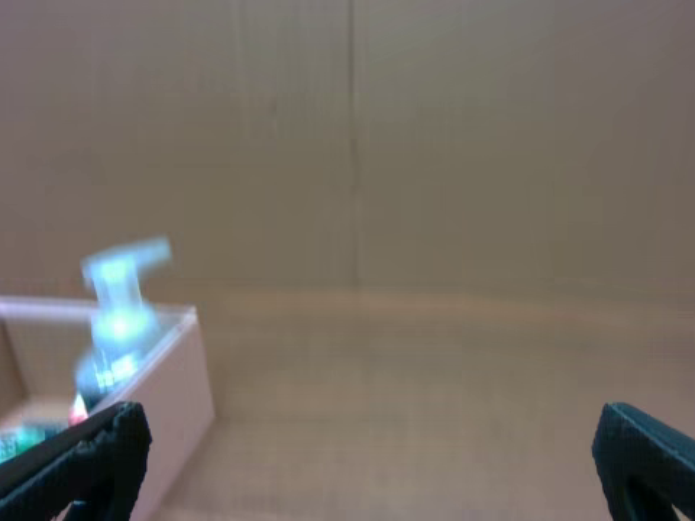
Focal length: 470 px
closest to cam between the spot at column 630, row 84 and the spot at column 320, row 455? the spot at column 320, row 455
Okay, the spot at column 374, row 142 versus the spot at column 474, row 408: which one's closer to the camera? the spot at column 474, row 408
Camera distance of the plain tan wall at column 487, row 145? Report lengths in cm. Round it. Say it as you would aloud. fifty-six centimetres
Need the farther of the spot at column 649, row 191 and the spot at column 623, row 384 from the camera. the spot at column 649, row 191
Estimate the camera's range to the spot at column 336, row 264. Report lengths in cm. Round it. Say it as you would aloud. sixty-six centimetres
